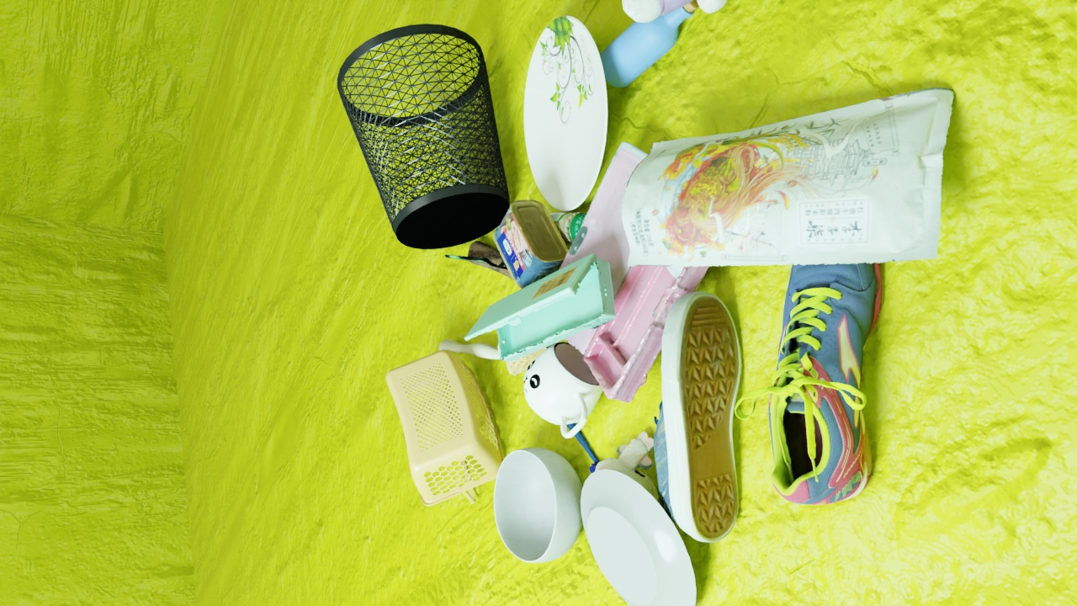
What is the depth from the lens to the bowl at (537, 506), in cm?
92.9
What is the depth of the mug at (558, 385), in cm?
88.3
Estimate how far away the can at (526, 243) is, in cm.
93.3
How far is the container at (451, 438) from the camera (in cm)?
108.7
